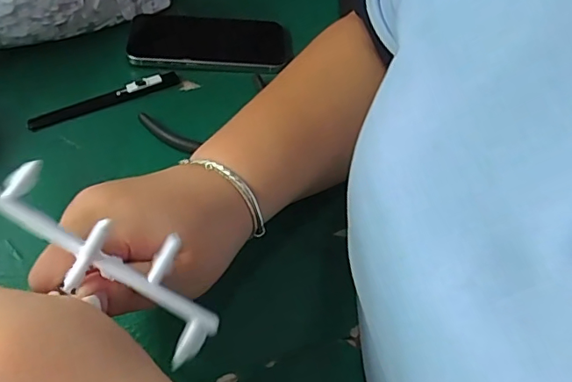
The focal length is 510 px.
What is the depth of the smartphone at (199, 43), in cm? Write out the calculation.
Edges: (127, 39), (291, 49)
Actual span across the view ≈ 15.6 cm
Span in pixels = √((291 − 127)² + (49 − 39)²) = 164 px
Distance = focal length × actual span / span in pixels = 510 × 15.6 / 164 = 48.5 cm
